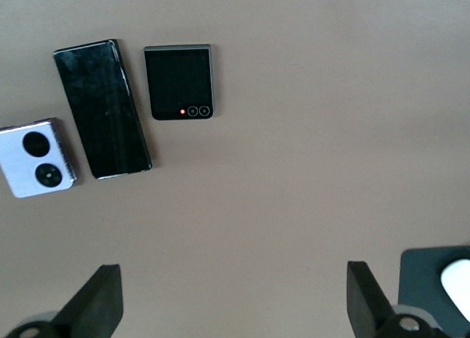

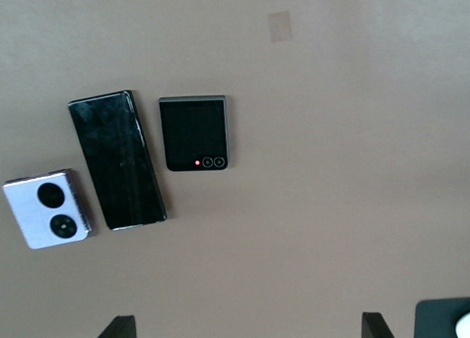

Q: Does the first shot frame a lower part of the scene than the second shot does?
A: yes
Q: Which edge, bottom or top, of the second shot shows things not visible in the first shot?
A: top
